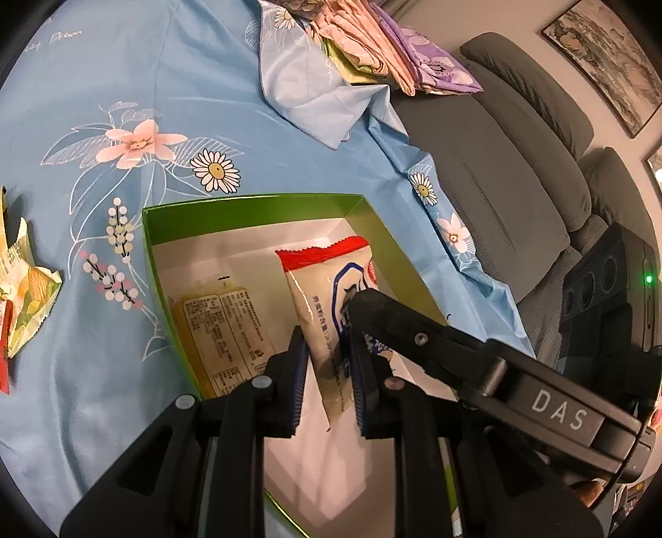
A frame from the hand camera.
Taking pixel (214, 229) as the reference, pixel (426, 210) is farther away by 329 mm.
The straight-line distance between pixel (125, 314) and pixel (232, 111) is 331 mm.
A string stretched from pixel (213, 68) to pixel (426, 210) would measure 501 mm.
